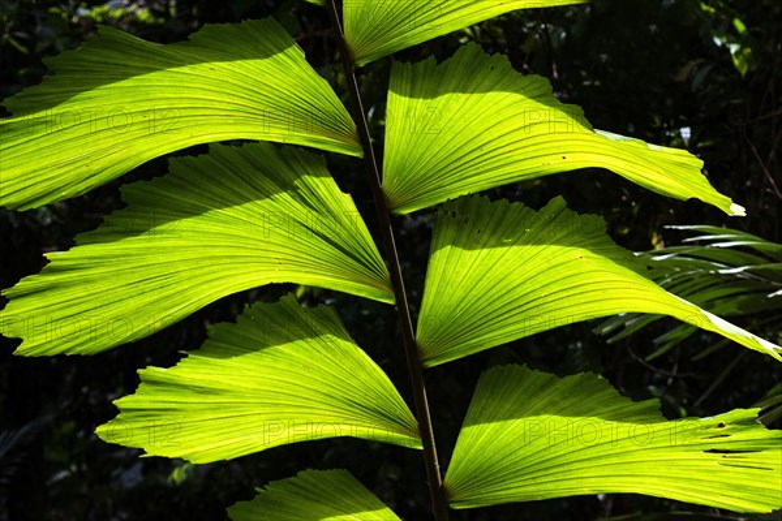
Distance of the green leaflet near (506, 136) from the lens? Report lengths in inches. 49.6 in
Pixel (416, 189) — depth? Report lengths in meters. 1.250 m
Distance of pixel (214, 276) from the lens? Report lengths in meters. 1.178 m
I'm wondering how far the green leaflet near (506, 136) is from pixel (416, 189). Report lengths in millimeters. 87 mm
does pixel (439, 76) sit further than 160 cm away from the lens no
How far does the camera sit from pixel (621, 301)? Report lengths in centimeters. 121.6 cm
